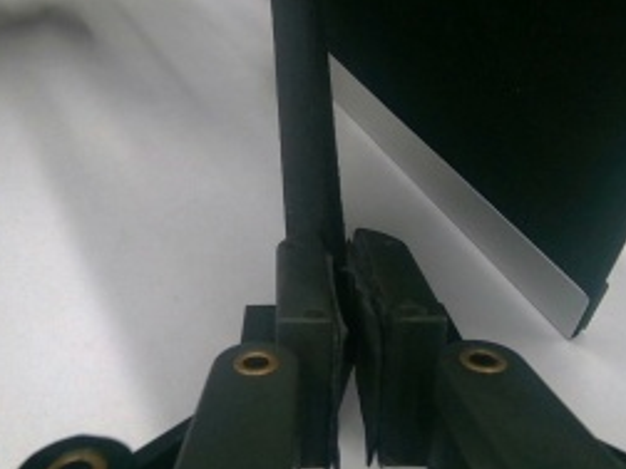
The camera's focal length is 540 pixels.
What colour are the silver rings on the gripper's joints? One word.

Brass.

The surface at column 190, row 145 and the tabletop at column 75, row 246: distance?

5.6 cm

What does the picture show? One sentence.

A black gripper with its jaws close together is by a dark upright bar, next to a dark panel with a silver edge on a pale surface.

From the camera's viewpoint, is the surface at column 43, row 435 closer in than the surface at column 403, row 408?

No

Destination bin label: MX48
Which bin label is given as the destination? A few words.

Bin label MX48.

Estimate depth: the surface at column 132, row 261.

17.2 cm

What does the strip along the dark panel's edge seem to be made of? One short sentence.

It looks like brushed metal, or plastic finished to look like it.

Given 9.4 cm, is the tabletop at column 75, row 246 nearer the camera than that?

No

